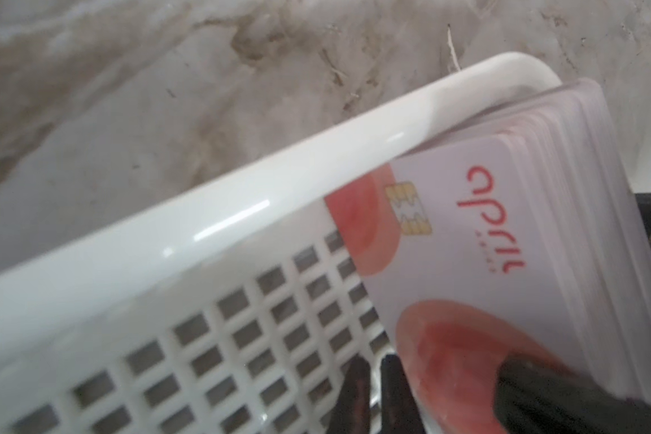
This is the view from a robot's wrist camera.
In the wrist camera image, what side-to-side and up-down translation aligns the tool tip with the white slotted basket at 146,360, in cm? 4.7 cm to the left; 1.8 cm up
